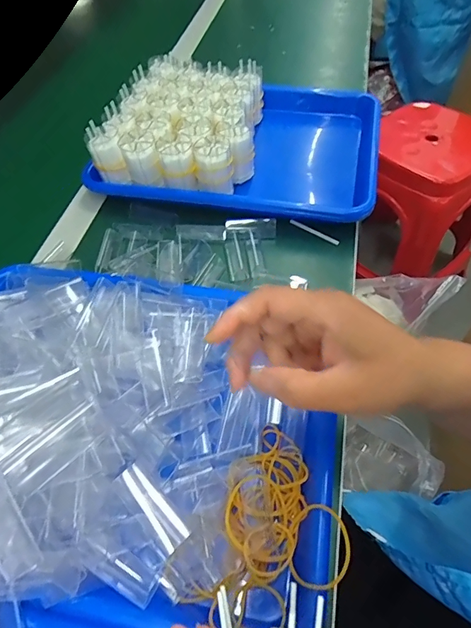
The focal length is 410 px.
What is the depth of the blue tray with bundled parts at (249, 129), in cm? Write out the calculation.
Opposite edges: (85, 129), (377, 164)
Actual size ≈ 36.6 cm
Size in pixels = √((377 - 85)² + (164 - 129)²) = 294 px
Distance = focal length · actual size / size in pixels = 410 · 36.6 / 294 = 51.0 cm
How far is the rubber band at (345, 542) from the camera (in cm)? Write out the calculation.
Opposite edges: (319, 504), (319, 591)
Actual size ≈ 5.3 cm
Size in pixels = 591 - 504 = 87 px
Distance = focal length · actual size / size in pixels = 410 · 5.3 / 87 = 25.0 cm
